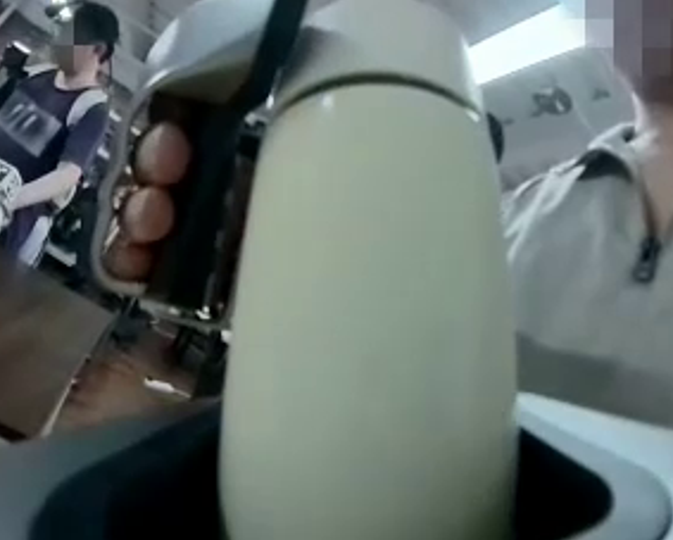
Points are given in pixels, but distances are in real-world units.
Euclidean distance the spot at pixel (372,341) to the spot at pixel (374,374): 6 mm.
more distant of the spot at pixel (374,374) / the spot at pixel (96,327): The spot at pixel (96,327).
depth at the spot at pixel (43,381): 526 mm.
